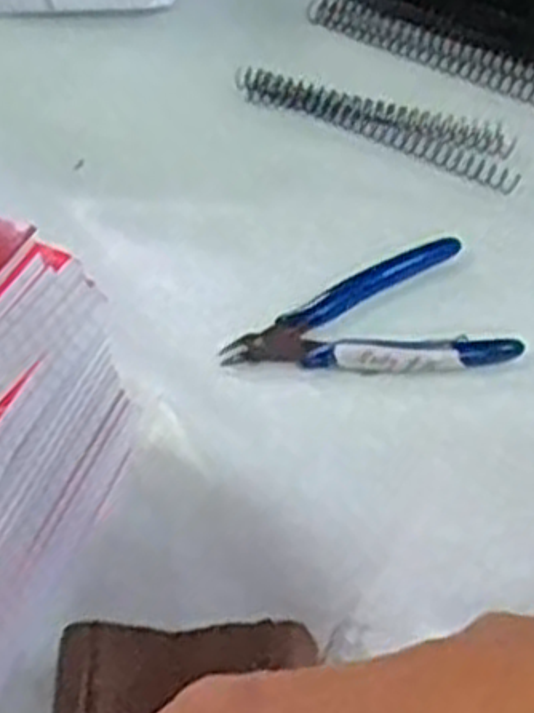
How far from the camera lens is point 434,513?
45.6 cm

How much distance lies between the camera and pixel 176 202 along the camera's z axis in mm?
591

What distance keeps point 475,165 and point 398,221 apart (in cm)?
5.3

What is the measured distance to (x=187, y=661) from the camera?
41.4 centimetres

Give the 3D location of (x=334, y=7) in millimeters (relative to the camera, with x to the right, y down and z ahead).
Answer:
(40, -205, 673)

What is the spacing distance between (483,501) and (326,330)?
10.7cm

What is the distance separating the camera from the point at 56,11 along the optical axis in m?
0.687

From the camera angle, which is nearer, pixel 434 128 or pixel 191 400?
pixel 191 400

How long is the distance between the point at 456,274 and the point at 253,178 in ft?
0.413

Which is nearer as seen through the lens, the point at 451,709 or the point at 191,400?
the point at 451,709

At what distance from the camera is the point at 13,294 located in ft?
1.189

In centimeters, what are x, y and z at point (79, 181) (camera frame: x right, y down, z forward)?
(-9.9, -9.2, 61.0)

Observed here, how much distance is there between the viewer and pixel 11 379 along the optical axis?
0.380m

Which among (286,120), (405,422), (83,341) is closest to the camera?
(83,341)

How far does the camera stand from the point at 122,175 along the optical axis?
605 mm

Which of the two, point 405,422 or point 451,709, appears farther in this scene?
point 405,422

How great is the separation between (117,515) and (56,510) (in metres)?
0.050

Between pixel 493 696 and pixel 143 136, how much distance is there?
41.4 centimetres

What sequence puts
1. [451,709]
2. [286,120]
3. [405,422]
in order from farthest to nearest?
[286,120] → [405,422] → [451,709]

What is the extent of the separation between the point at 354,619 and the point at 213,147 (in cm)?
28.6

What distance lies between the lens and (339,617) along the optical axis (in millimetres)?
428

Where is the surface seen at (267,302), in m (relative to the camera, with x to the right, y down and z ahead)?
(0.001, -0.025, 0.536)

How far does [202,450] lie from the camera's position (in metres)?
0.487
